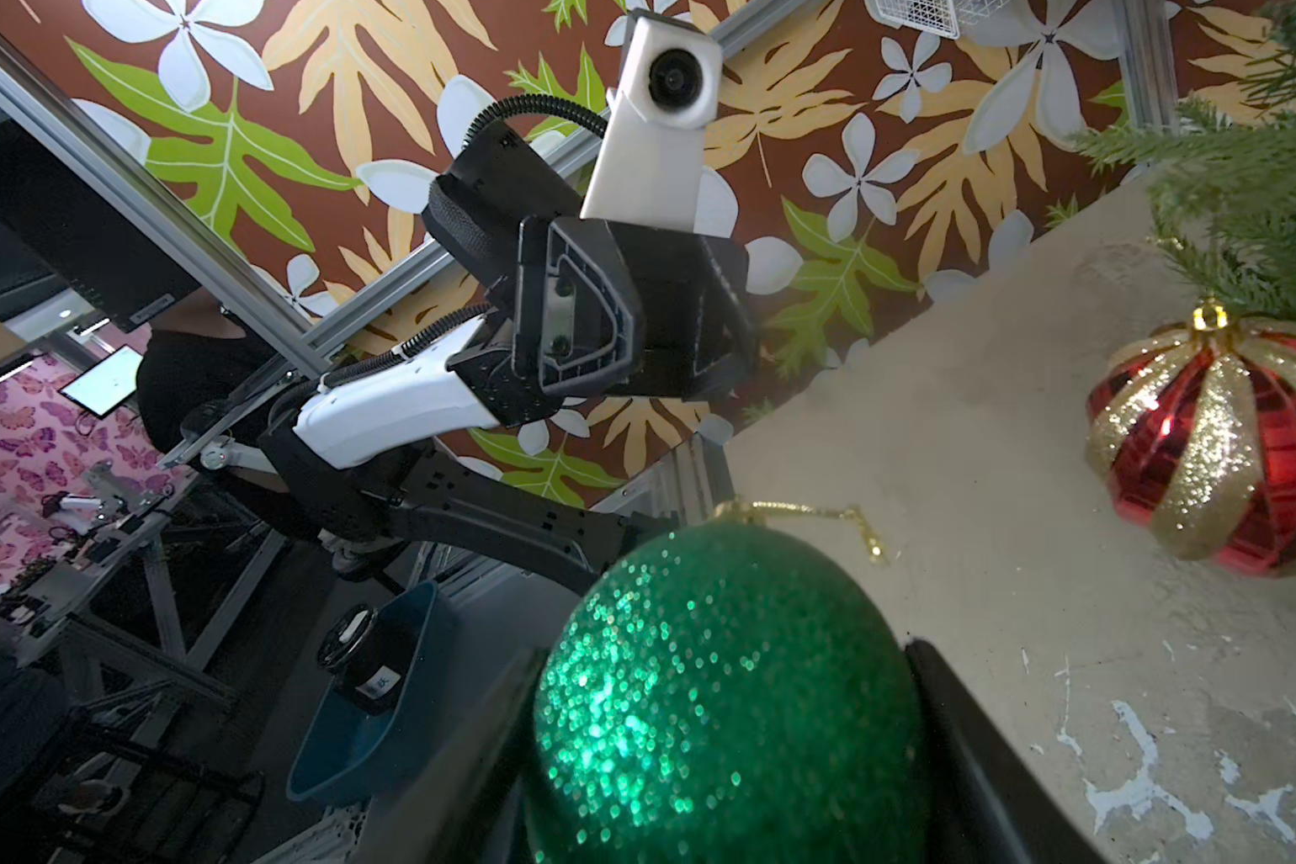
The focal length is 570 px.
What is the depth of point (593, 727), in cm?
6.9
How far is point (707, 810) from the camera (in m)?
0.062
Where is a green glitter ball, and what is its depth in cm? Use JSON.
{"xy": [730, 718], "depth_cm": 6.5}
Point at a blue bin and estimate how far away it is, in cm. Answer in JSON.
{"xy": [347, 735], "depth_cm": 74.3}
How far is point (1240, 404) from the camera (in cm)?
15.2
